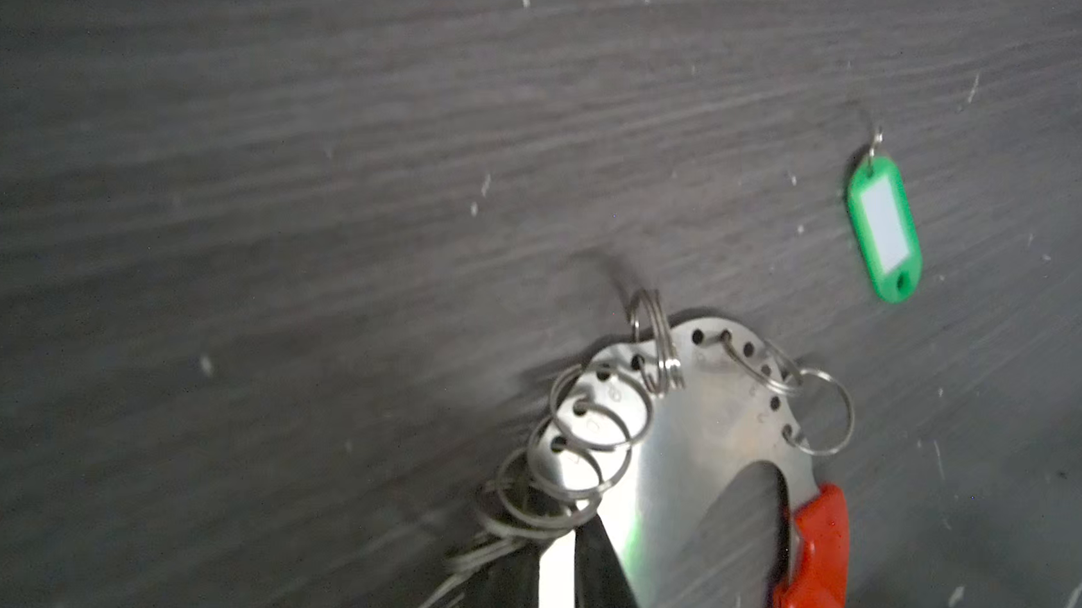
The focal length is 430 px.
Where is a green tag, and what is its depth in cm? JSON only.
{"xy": [877, 201], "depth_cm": 14.2}
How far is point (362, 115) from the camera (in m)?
0.09
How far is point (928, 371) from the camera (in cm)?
16.4
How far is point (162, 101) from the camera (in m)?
0.07
